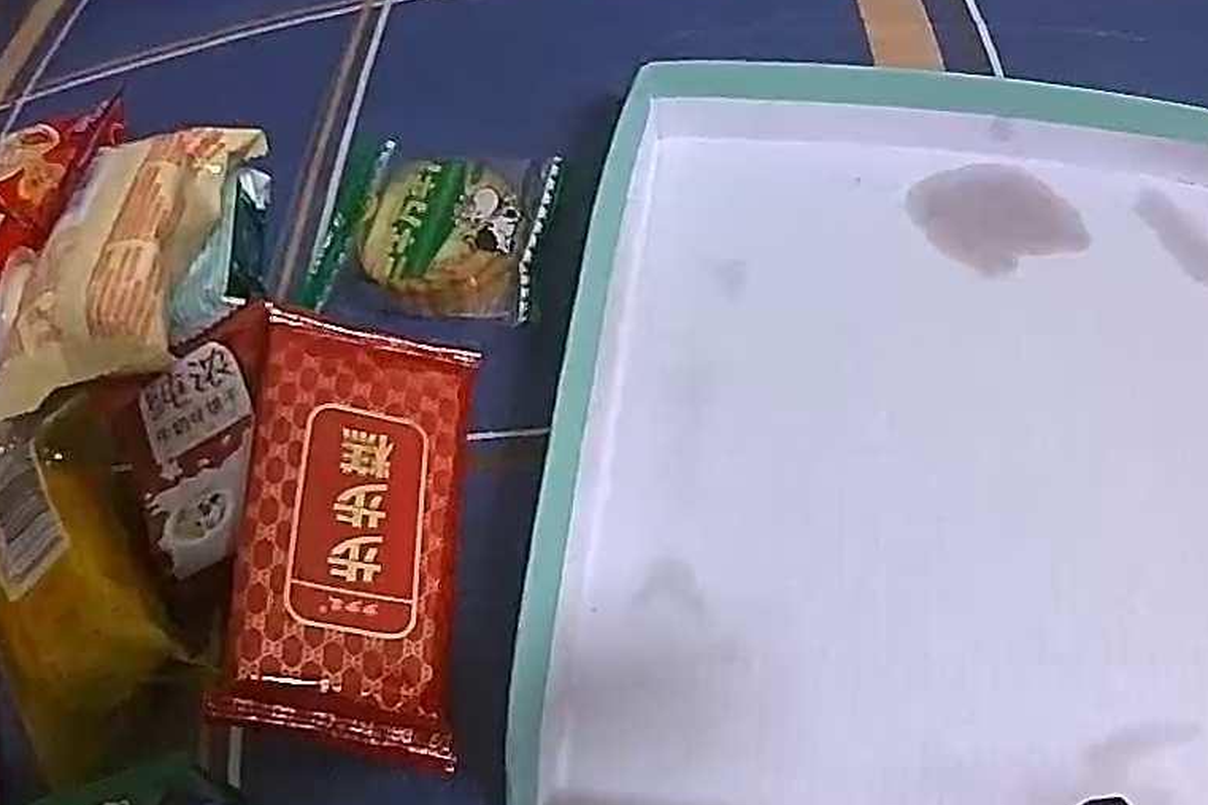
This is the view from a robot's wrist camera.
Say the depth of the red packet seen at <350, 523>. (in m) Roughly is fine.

Somewhere near 0.23 m.

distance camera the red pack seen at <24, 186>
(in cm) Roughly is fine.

Approximately 28 cm.

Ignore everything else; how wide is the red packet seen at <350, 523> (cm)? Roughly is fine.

The red packet seen at <350, 523>: about 5 cm.

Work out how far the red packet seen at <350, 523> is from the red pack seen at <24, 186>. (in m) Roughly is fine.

Around 0.19 m, point to point.

